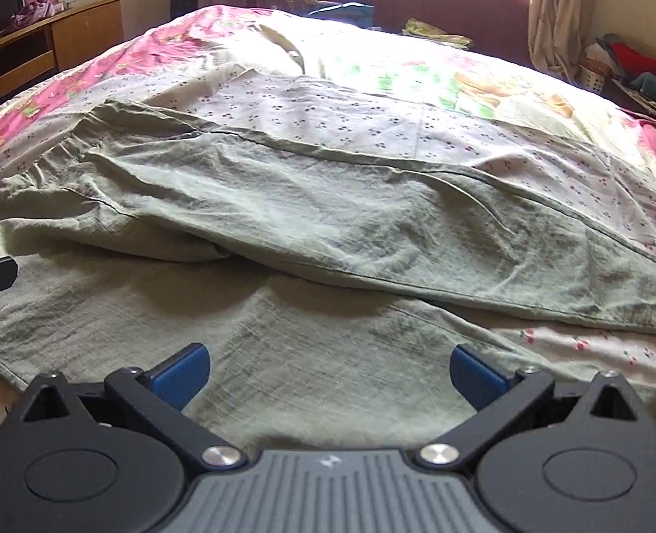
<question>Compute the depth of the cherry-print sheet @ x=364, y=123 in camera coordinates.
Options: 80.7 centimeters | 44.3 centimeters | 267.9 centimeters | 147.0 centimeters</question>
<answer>44.3 centimeters</answer>
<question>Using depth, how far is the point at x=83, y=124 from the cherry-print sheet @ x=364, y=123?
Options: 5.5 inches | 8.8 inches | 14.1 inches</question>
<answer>14.1 inches</answer>
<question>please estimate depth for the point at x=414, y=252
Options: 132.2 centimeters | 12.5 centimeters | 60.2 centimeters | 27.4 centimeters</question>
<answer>27.4 centimeters</answer>
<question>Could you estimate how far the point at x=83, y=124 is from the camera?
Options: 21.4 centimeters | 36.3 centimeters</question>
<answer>36.3 centimeters</answer>
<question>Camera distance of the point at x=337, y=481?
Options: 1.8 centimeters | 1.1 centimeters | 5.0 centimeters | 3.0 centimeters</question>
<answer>5.0 centimeters</answer>
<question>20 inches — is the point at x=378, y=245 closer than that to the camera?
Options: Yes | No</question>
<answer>Yes</answer>
